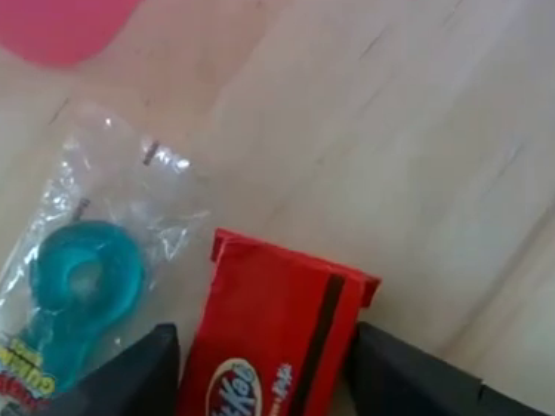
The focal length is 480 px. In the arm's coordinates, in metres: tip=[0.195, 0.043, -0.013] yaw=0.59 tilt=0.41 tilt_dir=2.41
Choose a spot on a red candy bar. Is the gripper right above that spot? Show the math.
Red candy bar: at (287, 299)
Spot straight below the gripper: (266, 344)
Error right in the image ≈ 0.004 m
Error up in the image ≈ 0.010 m
Image right, in the arm's axes = (cos(yaw), sin(yaw)) = (cos(0.59), sin(0.59)) = (0.831, 0.556)
Image up, in the arm's axes = (-sin(yaw), cos(yaw)) = (-0.556, 0.831)
Move = error right × image right + error up × image up = 0.004 × (0.831, 0.556) + 0.010 × (-0.556, 0.831) = (-0.002, 0.011) m
Target = tip + move = (0.195, 0.043) + (-0.002, 0.011) = (0.193, 0.054) m
Distance to move = √((-0.002)² + 0.011²) = 0.011 m
Lined up (within 0.02 m)? 0.011 < 0.02, so yes
